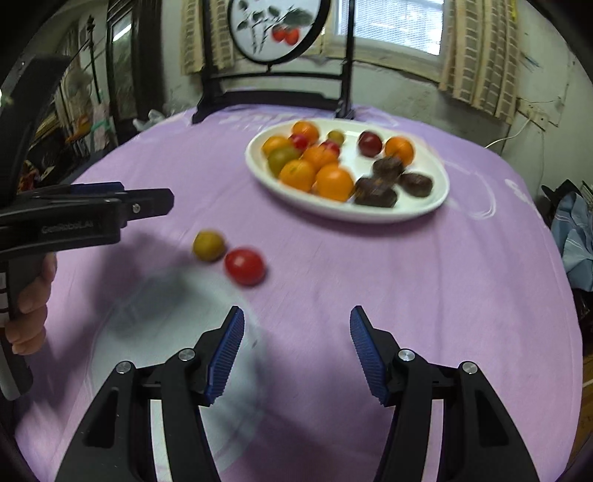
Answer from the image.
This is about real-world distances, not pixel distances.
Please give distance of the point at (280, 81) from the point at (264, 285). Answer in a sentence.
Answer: That's roughly 115.1 centimeters.
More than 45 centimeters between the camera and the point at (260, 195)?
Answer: no
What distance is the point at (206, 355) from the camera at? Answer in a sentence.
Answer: The camera is 7.6 centimeters from the point at (206, 355).
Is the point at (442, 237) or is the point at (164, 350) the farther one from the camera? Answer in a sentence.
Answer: It's the point at (442, 237).
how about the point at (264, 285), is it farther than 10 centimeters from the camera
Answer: yes
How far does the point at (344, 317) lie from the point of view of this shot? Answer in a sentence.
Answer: It's about 15.6 centimeters away.
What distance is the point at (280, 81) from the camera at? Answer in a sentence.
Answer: Its depth is about 90.4 centimeters.
